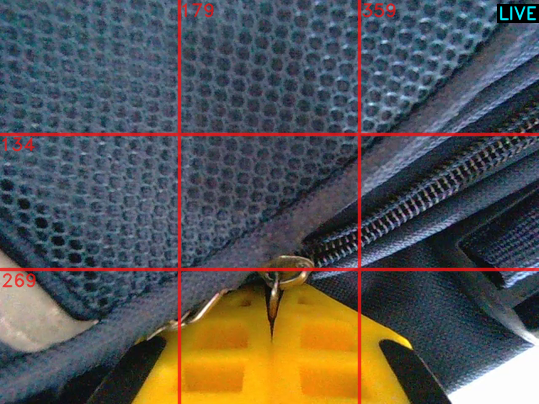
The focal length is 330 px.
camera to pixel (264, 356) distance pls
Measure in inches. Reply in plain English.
By my estimate, pixel (264, 356) is 2 in from the camera.
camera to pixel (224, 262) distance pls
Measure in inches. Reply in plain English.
The camera sees pixel (224, 262) at a depth of 3 in.
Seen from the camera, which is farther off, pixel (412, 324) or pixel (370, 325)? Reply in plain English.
For pixel (412, 324) versus pixel (370, 325), the deeper object is pixel (412, 324).
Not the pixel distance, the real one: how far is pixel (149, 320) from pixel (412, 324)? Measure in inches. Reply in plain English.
The distance of pixel (149, 320) from pixel (412, 324) is about 3 in.
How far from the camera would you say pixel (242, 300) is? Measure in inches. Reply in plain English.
From where the picture was taken, pixel (242, 300) is about 3 in away.
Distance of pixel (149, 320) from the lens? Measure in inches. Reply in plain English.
The picture puts pixel (149, 320) at a depth of 3 in.
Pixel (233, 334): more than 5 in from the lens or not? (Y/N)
N
